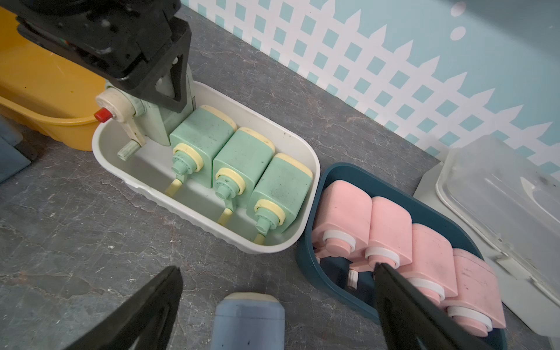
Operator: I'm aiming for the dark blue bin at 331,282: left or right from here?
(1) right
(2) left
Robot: (1)
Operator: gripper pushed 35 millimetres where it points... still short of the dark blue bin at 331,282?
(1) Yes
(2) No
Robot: (1)
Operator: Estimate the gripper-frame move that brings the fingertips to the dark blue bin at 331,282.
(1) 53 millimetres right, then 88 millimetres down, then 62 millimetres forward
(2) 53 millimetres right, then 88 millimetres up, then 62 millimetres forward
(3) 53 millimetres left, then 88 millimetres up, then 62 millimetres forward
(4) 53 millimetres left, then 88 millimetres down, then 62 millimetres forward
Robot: (1)
